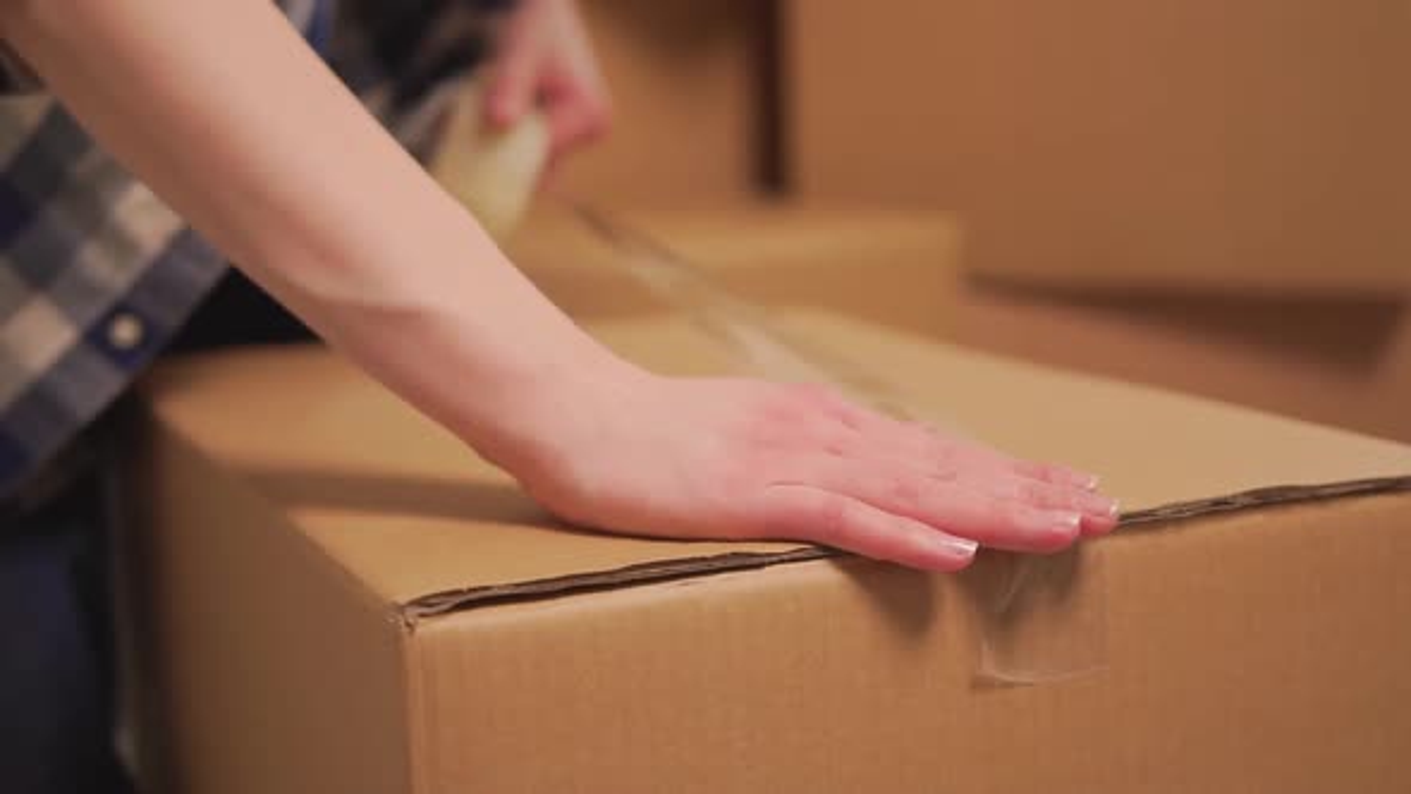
What's the depth to the roll of packing tape in feet? Round it. Number only. Answer: 4
